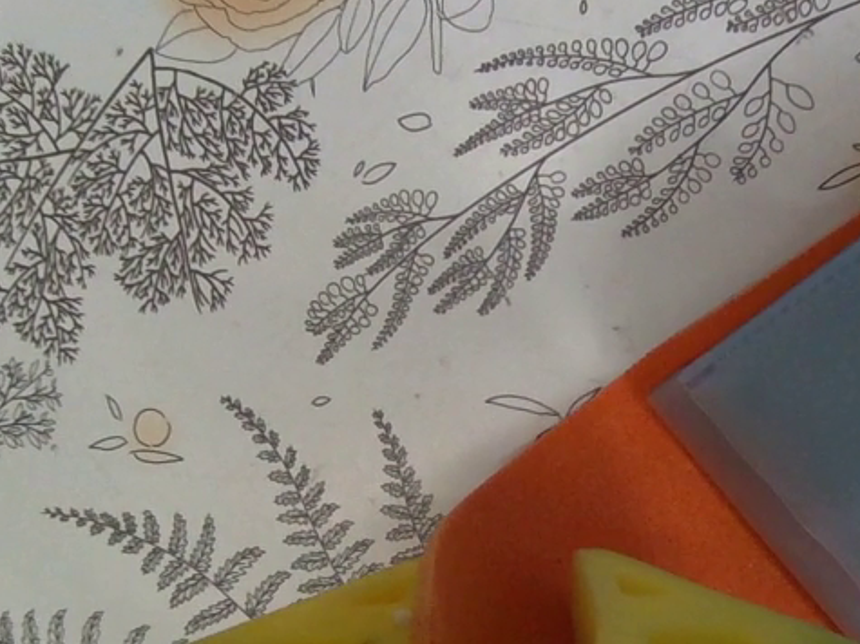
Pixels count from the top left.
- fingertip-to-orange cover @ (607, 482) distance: 2 cm
